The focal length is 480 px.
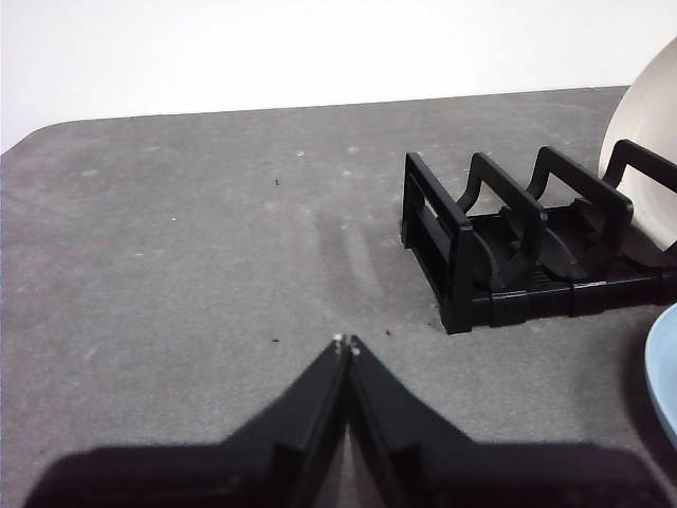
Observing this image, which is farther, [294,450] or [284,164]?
[284,164]

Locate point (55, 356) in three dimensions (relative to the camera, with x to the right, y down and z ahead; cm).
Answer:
(-17.9, 6.3, 29.8)

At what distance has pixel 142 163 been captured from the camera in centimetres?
56.0

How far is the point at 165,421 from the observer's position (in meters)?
0.256

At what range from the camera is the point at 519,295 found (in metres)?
0.304

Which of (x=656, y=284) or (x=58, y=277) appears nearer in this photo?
(x=656, y=284)

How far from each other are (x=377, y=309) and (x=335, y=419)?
227 millimetres

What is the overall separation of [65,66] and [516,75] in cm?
67.3

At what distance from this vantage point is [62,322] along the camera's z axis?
1.067 feet

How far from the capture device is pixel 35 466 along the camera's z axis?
0.772 feet

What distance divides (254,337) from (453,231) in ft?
0.464

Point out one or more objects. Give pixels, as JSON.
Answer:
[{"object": "blue plate", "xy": [663, 372]}]

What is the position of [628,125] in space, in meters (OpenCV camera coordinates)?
(0.238, -0.109, 0.407)

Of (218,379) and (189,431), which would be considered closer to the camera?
(189,431)

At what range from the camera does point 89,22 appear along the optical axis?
0.655 metres

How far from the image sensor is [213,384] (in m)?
0.276

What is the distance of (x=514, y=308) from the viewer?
12.11 inches

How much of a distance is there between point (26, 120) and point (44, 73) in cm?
7.8
